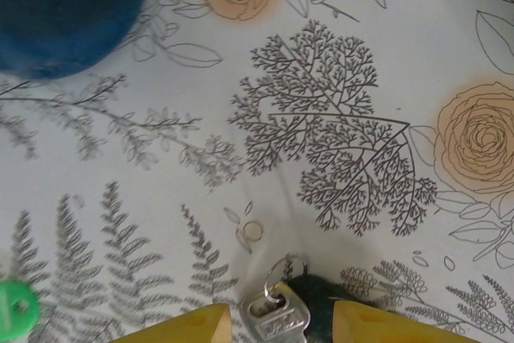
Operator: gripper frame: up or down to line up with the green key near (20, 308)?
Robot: down
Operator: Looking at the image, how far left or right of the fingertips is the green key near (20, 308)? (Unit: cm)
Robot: left by 10.0 cm
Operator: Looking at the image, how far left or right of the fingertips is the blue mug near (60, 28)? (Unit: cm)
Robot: left by 6.5 cm
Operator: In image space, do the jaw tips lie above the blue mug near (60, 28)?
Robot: no
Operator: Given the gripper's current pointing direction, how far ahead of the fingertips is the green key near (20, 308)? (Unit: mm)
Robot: around 28 mm
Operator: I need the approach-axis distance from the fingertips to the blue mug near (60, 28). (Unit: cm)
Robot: around 4.0 cm
